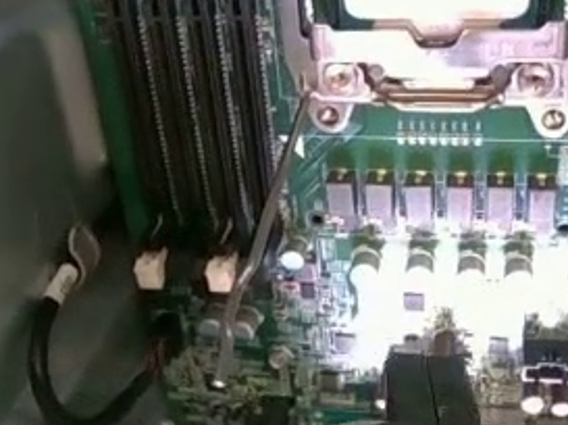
1. The point at (483, 94) is how far from the camera in cm?
19.4 cm
2. Okay, the point at (100, 190) versus the point at (452, 59): which one's closer to the camera?
The point at (452, 59)
3. Tell me how far into the scene the point at (446, 167) sits, measured from the camera. Use cm.
21.0 cm
4. Could you tell me how far apart the point at (100, 190) and the point at (344, 353) really are in cm?
8.7 cm
5. The point at (53, 280) is how far from the point at (217, 286) in cm?
4.2 cm
